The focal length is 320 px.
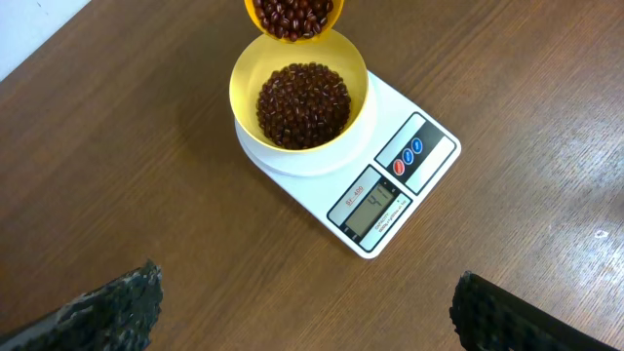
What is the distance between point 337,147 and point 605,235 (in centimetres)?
27.2

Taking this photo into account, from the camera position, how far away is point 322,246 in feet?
1.052

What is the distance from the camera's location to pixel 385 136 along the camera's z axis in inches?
12.52

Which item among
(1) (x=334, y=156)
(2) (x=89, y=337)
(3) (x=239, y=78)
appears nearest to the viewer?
(2) (x=89, y=337)

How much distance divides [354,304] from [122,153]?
30.5 centimetres

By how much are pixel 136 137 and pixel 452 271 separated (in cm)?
37.1

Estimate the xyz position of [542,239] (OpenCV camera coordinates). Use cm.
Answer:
(22.4, 6.1, 30.6)

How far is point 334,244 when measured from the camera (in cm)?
32.0

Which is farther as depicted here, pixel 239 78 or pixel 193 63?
pixel 193 63

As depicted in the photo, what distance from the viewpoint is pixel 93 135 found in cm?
37.0

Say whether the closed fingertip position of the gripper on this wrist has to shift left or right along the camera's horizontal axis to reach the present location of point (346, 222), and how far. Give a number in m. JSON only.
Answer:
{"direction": "right", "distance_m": 0.034}

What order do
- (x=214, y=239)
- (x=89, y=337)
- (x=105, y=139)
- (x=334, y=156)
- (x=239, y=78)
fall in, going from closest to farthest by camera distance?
(x=89, y=337)
(x=239, y=78)
(x=334, y=156)
(x=214, y=239)
(x=105, y=139)

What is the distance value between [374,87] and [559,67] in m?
0.209

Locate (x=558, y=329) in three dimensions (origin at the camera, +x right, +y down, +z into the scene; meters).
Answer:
(0.049, 0.031, 0.063)

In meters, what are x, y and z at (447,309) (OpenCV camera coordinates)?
(0.127, 0.126, 0.298)

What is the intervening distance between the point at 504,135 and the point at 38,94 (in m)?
0.549

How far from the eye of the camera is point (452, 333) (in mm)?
293

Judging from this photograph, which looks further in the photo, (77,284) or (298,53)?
(77,284)

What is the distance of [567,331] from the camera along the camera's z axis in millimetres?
62

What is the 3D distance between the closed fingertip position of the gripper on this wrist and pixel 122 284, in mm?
50

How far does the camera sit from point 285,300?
0.311 metres

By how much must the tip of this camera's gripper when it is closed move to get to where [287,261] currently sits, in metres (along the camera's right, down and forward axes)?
(-0.025, 0.052, 0.225)

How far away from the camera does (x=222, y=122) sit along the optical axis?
0.361 metres

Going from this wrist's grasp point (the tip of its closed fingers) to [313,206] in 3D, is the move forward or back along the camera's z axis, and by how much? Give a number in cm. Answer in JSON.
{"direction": "forward", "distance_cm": 21.3}

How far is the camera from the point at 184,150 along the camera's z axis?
1.169ft

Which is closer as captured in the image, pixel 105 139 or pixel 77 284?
pixel 77 284

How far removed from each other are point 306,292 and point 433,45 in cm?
30.7
